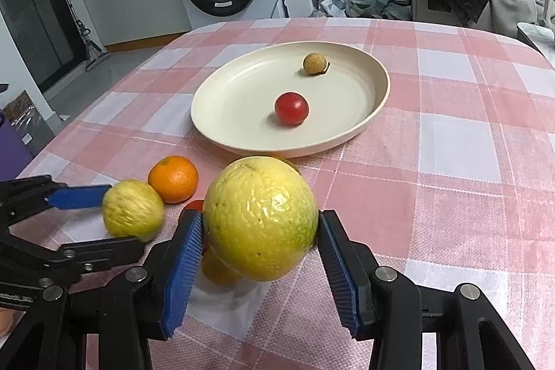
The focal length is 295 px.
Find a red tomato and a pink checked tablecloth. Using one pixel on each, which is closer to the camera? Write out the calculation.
Red tomato: at (291, 108), depth ≈ 25.2 cm
Pink checked tablecloth: at (462, 151), depth ≈ 20.2 cm
Compare the depths: 20.2 < 25.2
Closer: pink checked tablecloth
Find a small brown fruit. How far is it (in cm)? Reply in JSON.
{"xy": [314, 65], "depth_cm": 31.4}
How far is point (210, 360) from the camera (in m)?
0.133
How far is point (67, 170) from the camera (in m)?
0.307
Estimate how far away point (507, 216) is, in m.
0.149
